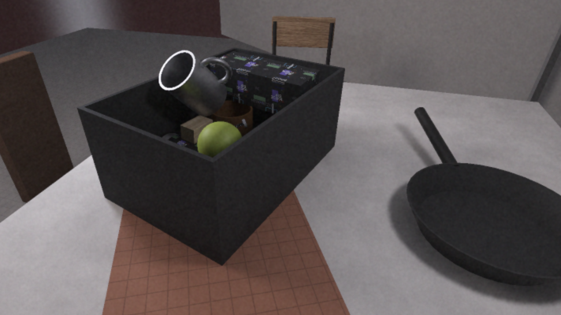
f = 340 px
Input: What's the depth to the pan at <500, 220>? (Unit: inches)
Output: 22 inches
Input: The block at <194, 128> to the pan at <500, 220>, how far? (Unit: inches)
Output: 20 inches
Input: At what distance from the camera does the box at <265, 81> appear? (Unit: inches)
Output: 24 inches
